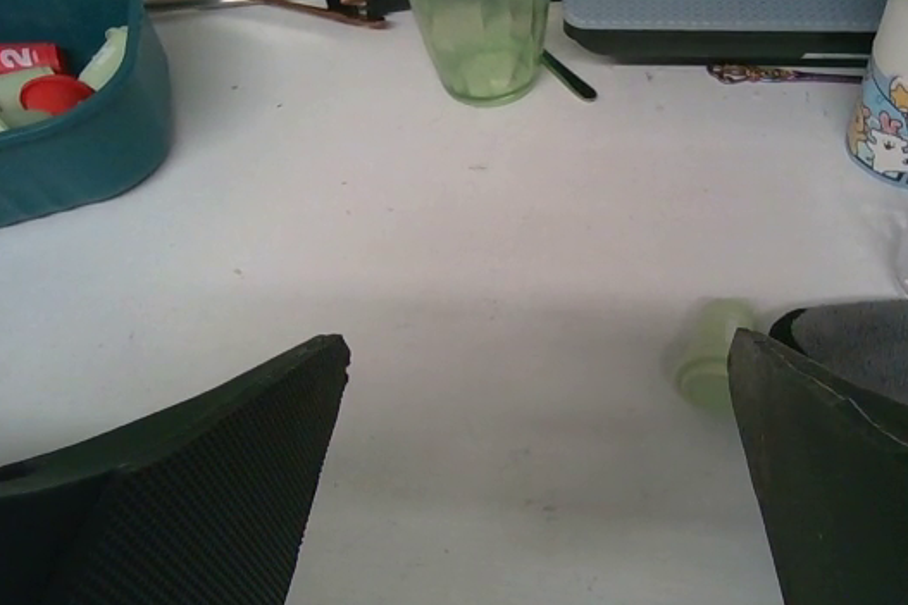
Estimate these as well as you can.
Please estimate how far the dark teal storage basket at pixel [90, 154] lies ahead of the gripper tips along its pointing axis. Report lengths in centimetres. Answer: ~18.0 centimetres.
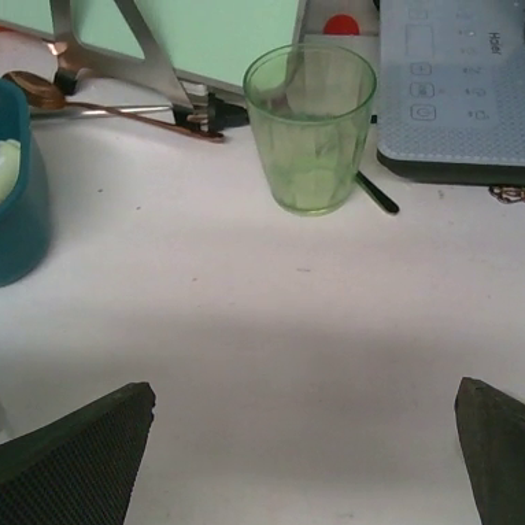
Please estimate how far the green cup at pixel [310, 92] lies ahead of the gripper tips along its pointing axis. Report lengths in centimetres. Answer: ~28.9 centimetres.
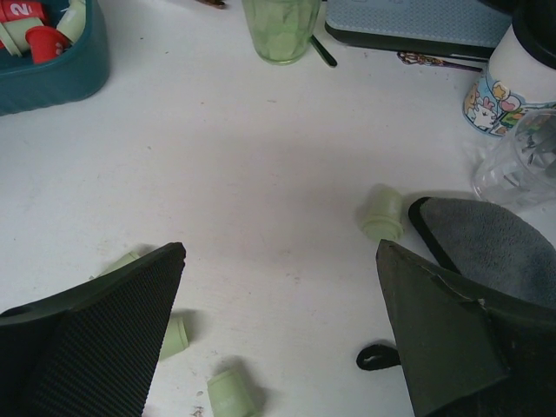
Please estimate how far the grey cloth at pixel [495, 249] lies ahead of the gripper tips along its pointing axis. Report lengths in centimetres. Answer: ~5.6 centimetres.
